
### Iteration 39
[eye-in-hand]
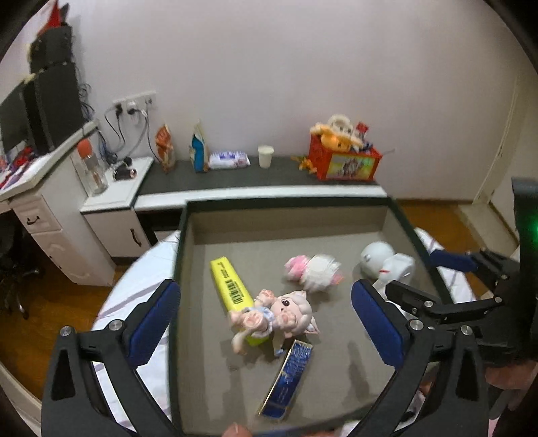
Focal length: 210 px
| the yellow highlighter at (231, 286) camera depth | 0.194 meters |
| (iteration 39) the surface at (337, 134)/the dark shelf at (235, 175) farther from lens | The dark shelf at (235, 175) |

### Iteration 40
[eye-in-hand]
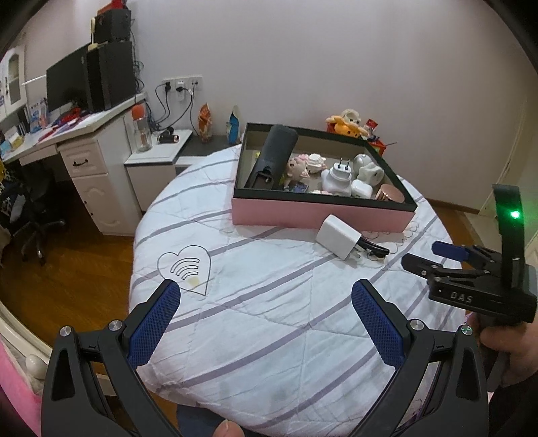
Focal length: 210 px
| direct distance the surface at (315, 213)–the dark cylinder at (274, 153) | 0.104 meters |
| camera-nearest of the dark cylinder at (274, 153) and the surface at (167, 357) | The surface at (167, 357) |
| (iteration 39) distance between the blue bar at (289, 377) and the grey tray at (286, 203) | 0.185 meters |
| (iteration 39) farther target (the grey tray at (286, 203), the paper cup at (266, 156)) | The paper cup |
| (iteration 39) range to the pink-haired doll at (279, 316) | 0.153 meters |
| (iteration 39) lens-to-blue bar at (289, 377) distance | 0.136 meters |
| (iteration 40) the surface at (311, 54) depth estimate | 0.843 meters |
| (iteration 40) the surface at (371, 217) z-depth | 0.269 meters |
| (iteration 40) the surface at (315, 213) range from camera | 0.262 meters |
